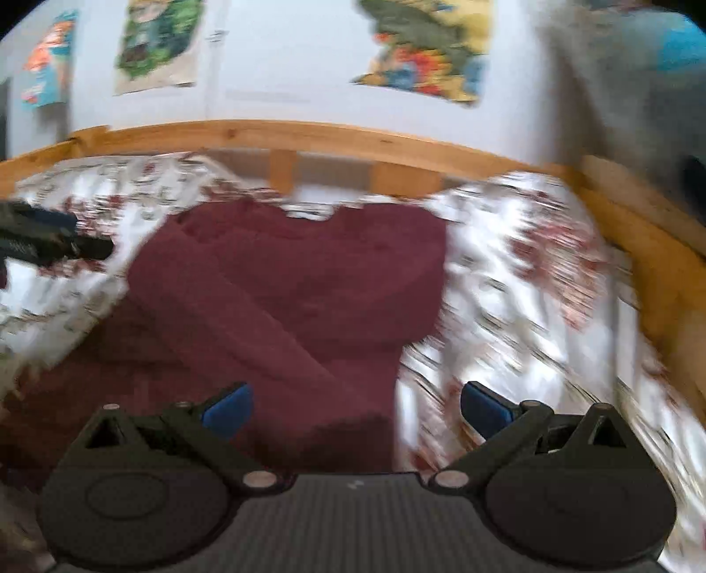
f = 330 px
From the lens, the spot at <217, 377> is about 10 inches away.
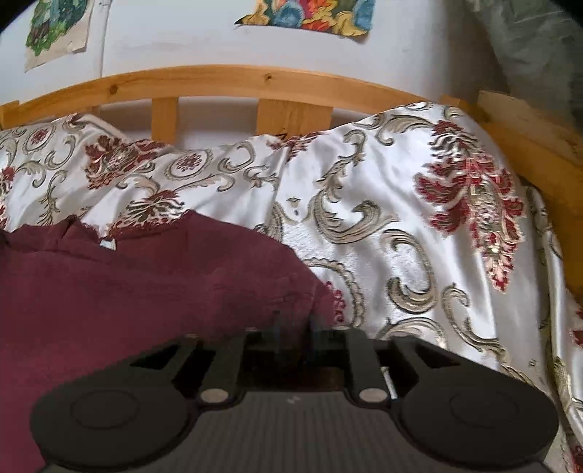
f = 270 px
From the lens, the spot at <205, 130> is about 17 inches away.
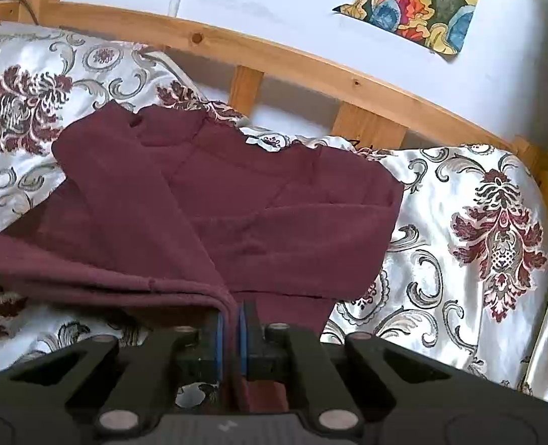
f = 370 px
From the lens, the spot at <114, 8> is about 24 inches away.
